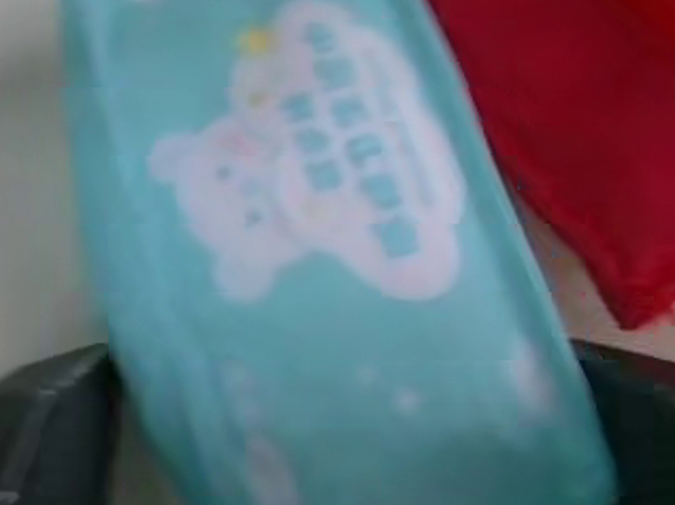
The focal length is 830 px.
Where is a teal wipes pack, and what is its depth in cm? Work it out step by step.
Position in the image: (356, 384)
Endpoints: (123, 376), (514, 217)
Size in the image = √((514 − 123)² + (376 − 217)²) = 422 px
True size ≈ 4.5 cm
Distance = focal length × true size ÷ size in the image = 830 × 4.5 ÷ 422 = 8.9 cm
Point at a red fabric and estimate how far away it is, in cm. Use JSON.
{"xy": [616, 107], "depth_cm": 10.4}
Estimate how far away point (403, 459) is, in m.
0.079
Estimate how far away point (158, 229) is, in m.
0.089
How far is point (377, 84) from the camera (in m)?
0.094
